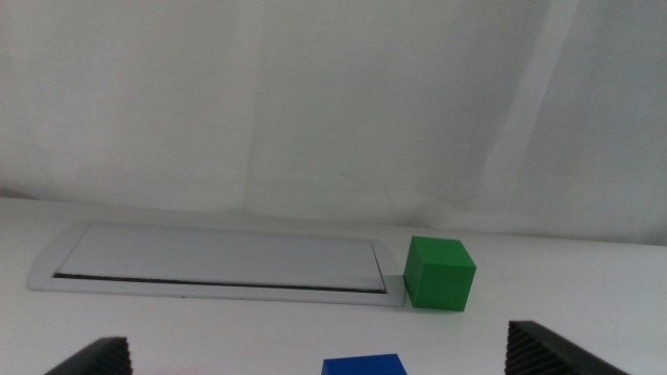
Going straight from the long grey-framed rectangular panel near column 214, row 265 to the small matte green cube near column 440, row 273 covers 21.3 cm.
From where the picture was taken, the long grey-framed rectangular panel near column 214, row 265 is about 45.6 cm away.
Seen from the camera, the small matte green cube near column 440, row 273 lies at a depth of 42.6 cm.
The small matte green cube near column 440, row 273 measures 6.5 cm across.
